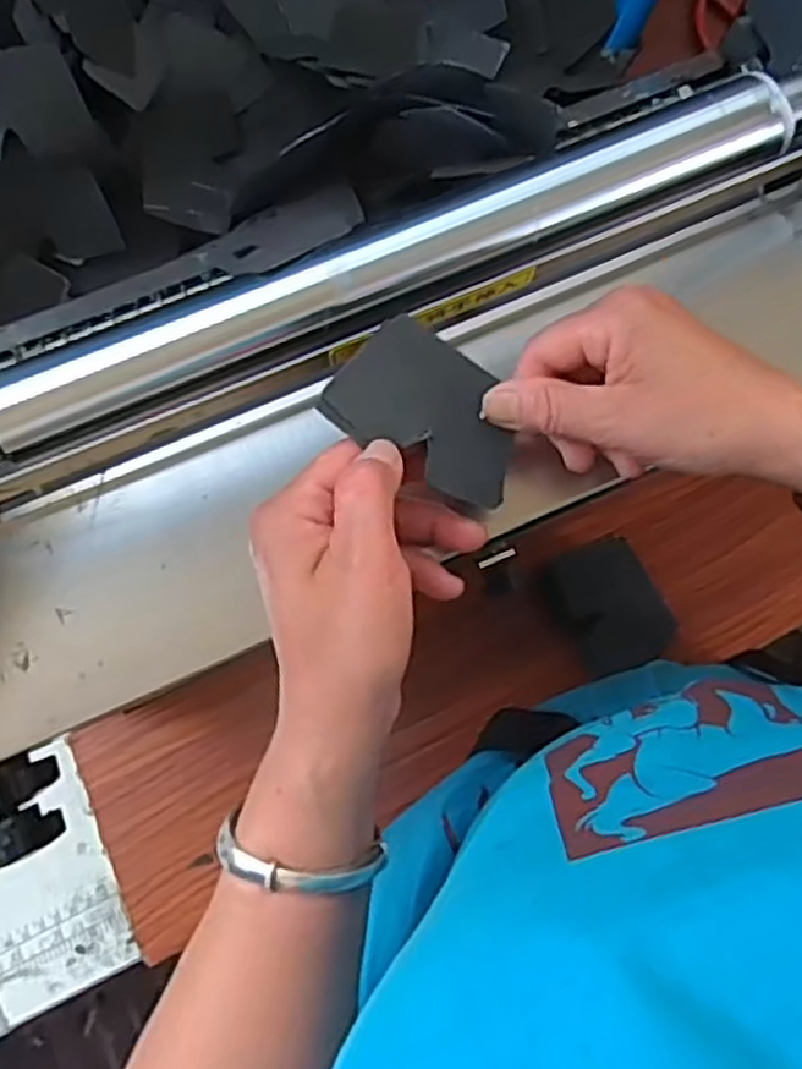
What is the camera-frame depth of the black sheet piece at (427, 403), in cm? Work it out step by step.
Edge pixels: (330, 379), (502, 500)
Real size across the view ≈ 8.6 cm
Size in the image = √((502 - 330)² + (500 - 379)²) = 210 px
Focal length ≈ 860 px
Distance from the camera = focal length · real size / size in the image = 860 · 8.6 / 210 = 35.2 cm
